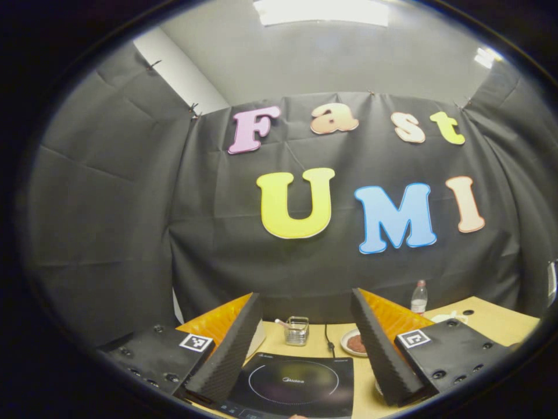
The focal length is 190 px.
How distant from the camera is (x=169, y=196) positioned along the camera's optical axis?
0.910m

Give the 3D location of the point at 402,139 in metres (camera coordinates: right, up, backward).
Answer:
(0.621, 0.419, -0.737)

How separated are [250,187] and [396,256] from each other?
738 millimetres

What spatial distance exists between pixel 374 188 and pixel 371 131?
36.7cm

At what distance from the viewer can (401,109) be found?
30.42 inches

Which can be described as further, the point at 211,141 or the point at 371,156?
the point at 211,141

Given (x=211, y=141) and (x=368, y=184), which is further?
(x=211, y=141)

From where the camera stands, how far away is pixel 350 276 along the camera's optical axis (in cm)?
66.6

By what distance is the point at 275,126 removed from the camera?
0.943m

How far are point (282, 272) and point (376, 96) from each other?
124.3cm

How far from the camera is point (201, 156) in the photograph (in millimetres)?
1007

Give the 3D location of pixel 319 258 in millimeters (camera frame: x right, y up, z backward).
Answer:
(161, -227, -716)

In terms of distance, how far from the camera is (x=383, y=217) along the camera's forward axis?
0.682 metres

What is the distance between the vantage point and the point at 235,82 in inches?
72.57

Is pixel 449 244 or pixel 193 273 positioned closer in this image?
pixel 449 244

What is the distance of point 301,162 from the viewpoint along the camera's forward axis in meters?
0.849

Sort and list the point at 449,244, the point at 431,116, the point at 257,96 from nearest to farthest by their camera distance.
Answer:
the point at 449,244 → the point at 431,116 → the point at 257,96

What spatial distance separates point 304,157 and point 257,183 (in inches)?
10.21

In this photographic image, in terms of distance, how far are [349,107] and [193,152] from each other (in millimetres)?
971

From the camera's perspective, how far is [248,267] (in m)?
0.776

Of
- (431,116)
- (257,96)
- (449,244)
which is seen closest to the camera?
(449,244)

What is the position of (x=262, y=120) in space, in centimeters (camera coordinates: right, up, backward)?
(-11.0, 58.4, -97.0)

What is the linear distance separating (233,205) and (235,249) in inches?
9.09
